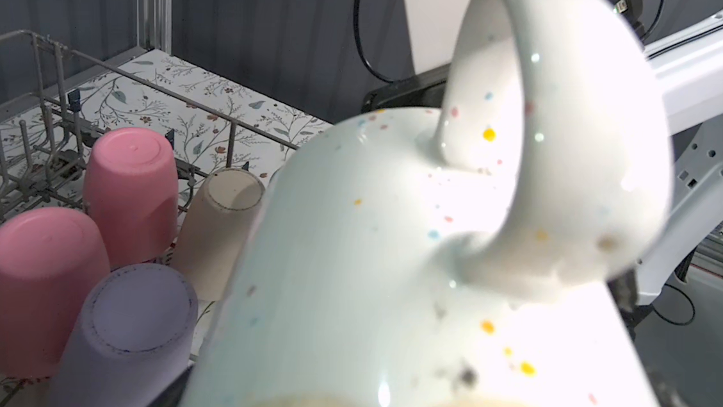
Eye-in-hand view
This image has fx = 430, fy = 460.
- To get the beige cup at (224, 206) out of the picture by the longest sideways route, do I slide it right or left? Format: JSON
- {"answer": "right"}
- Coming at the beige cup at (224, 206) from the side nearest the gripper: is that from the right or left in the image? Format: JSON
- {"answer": "right"}
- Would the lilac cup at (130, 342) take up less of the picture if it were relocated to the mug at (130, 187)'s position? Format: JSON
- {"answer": "yes"}
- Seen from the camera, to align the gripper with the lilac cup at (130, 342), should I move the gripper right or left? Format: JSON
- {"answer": "left"}
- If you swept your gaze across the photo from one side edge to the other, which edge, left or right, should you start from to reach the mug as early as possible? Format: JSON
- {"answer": "left"}
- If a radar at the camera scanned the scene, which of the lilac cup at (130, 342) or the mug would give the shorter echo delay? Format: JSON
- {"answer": "the lilac cup"}
